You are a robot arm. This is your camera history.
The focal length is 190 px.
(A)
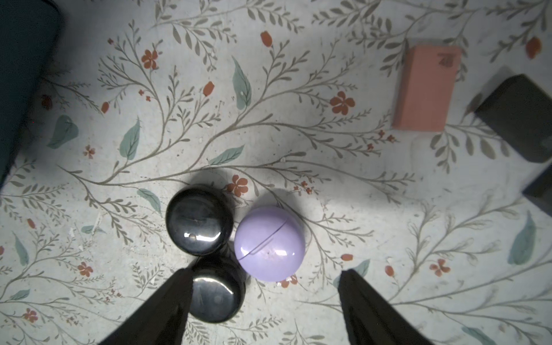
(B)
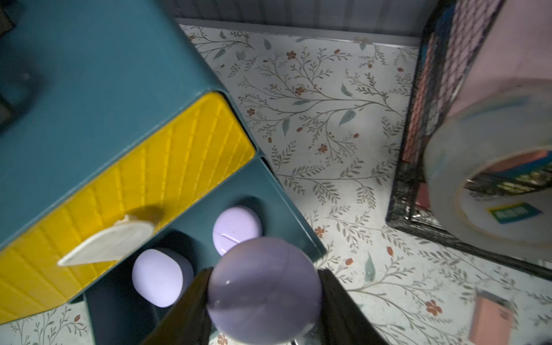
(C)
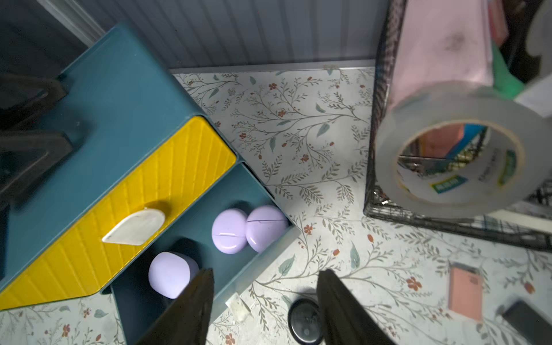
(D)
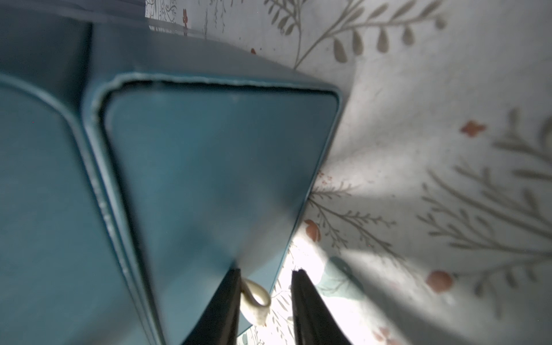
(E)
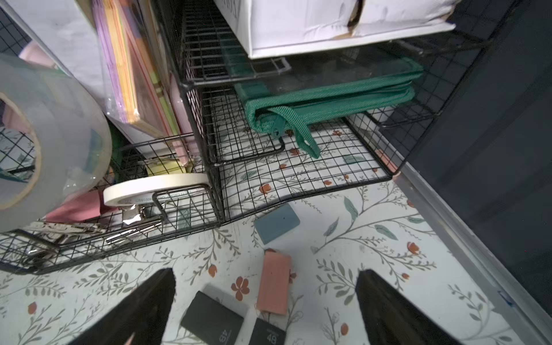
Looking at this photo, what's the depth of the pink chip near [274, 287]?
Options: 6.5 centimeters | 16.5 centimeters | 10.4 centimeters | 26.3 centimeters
16.5 centimeters
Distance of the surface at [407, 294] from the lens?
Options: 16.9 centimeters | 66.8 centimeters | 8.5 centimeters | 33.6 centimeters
16.9 centimeters
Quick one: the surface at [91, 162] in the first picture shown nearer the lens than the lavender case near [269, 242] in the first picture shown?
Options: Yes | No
No
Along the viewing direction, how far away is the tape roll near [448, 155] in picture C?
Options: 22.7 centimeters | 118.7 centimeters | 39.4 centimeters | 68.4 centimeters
22.7 centimeters
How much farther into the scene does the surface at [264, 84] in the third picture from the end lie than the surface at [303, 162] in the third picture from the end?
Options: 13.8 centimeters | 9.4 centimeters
9.4 centimeters
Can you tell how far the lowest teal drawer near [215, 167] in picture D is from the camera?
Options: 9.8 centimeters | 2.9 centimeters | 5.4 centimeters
5.4 centimeters
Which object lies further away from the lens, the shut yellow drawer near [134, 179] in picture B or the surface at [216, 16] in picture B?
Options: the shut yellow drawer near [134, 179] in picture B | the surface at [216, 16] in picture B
the surface at [216, 16] in picture B
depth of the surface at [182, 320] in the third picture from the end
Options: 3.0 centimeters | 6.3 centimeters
6.3 centimeters
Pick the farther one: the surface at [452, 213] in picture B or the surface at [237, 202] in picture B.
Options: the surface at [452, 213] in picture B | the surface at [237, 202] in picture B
the surface at [237, 202] in picture B
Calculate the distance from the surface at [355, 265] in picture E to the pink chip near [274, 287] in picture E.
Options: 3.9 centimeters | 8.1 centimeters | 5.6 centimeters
8.1 centimeters
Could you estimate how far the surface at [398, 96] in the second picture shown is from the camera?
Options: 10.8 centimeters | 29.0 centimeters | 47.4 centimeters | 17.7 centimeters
29.0 centimeters
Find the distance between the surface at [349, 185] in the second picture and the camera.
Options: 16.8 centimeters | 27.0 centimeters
27.0 centimeters
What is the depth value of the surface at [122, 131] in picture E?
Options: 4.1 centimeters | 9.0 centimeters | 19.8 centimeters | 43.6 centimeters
19.8 centimeters
